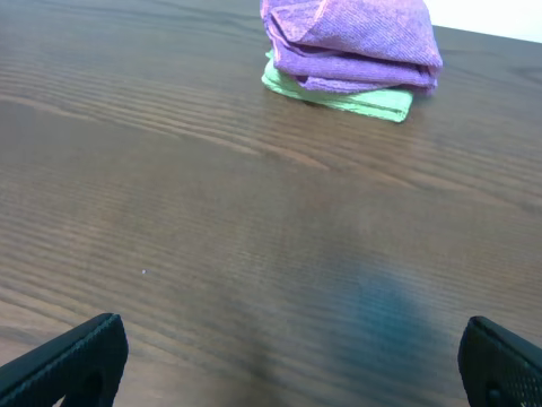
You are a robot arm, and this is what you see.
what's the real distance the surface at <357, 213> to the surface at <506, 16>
The distance from the surface at <357, 213> to the surface at <506, 16> is 0.448 m.

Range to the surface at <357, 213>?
The depth at the surface at <357, 213> is 0.282 m.

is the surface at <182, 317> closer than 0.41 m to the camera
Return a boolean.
true

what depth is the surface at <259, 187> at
From where the picture was taken, the surface at <259, 187> is about 0.297 m away.

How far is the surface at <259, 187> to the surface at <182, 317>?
The surface at <182, 317> lies at a distance from the surface at <259, 187> of about 0.118 m.

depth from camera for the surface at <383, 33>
From the viewpoint of this photo, the surface at <383, 33> is 0.298 m away.

